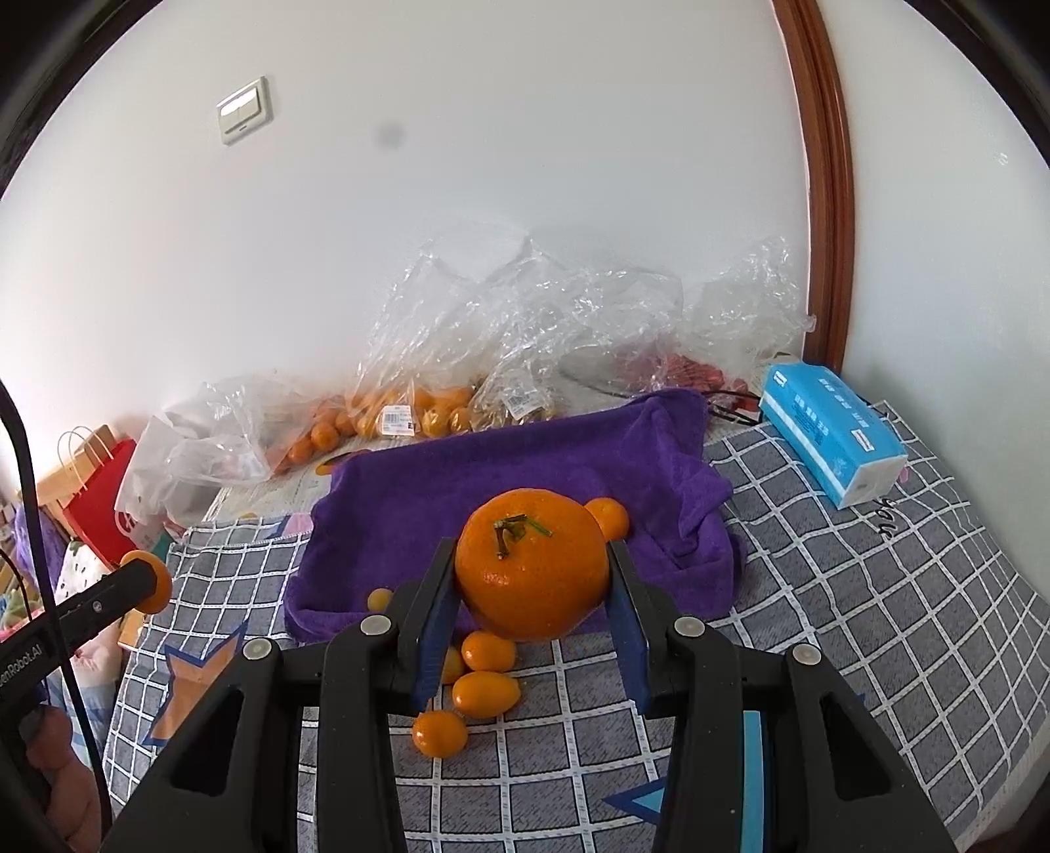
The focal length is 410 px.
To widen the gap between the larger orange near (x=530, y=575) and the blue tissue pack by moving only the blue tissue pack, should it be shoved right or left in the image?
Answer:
right
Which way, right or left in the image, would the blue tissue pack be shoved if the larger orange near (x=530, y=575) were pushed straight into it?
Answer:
right
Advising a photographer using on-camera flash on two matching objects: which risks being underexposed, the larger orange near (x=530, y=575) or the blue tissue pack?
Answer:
the blue tissue pack
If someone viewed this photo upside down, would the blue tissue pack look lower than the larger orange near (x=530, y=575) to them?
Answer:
yes
